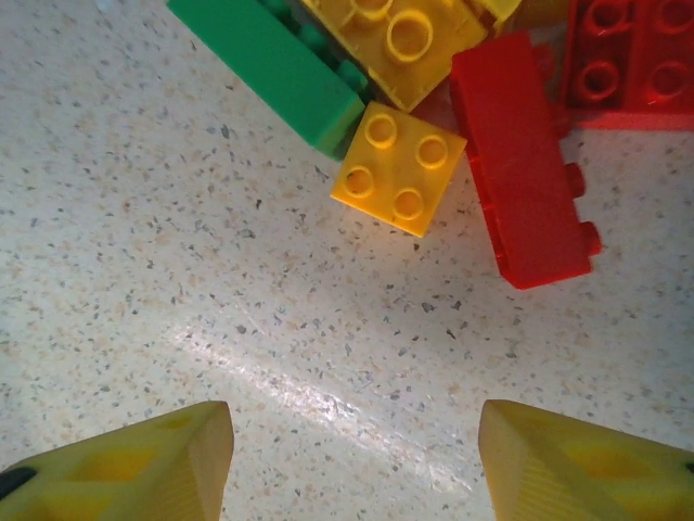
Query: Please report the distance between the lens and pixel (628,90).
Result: 11.1 cm
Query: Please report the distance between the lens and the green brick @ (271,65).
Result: 11.9 cm
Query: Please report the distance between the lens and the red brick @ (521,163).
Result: 10.7 cm
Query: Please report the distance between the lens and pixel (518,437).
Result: 7.3 cm
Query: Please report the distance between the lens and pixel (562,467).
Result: 6.3 cm
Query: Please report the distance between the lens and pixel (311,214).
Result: 15.3 cm
